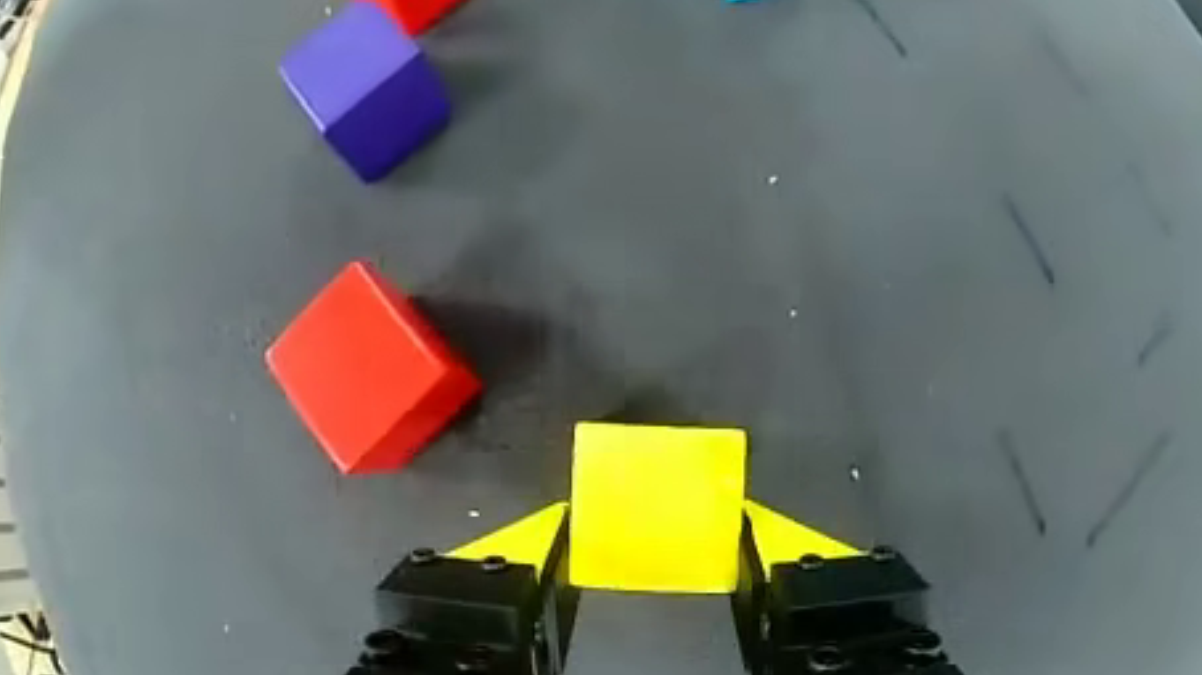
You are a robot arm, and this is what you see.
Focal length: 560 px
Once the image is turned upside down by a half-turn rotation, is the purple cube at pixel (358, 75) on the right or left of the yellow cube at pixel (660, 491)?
Right.
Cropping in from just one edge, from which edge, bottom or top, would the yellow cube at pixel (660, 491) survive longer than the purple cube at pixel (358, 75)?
Top.
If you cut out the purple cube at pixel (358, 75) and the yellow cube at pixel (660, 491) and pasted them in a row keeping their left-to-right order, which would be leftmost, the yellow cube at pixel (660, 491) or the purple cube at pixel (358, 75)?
The purple cube.
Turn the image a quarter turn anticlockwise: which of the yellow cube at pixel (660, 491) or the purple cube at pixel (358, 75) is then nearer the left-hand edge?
The purple cube.
